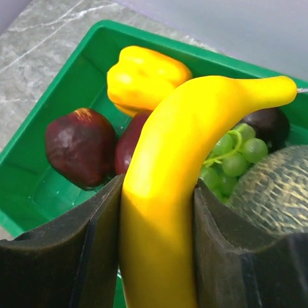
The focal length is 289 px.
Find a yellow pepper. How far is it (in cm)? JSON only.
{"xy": [145, 76], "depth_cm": 27.9}
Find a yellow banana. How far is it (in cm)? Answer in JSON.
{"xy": [174, 135], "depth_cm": 11.9}
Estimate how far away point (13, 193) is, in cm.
32.6
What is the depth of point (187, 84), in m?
0.134
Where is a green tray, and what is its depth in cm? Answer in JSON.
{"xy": [50, 195], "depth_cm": 34.7}
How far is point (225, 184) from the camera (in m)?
0.221
